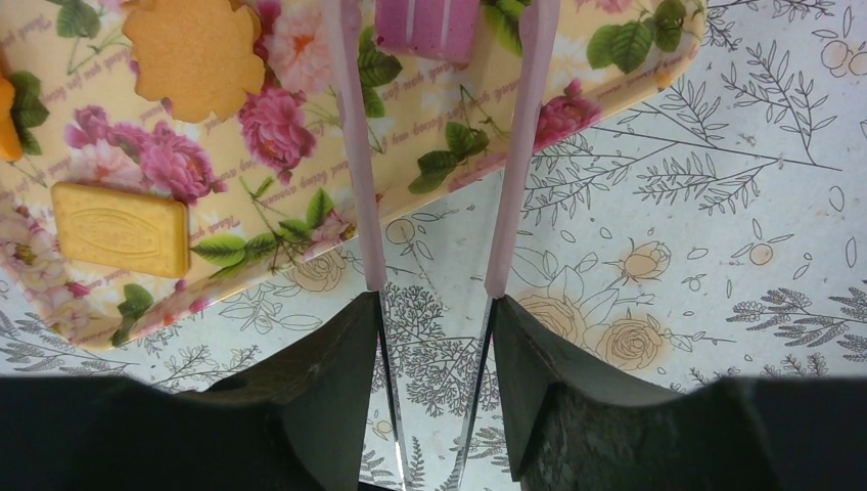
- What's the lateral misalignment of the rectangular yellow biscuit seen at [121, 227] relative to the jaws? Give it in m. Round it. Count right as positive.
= -0.13
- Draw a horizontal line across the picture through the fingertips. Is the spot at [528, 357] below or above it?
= below
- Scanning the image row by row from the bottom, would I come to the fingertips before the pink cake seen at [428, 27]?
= yes
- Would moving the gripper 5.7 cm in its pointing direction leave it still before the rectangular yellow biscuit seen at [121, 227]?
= no
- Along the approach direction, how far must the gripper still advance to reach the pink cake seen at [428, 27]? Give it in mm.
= 60
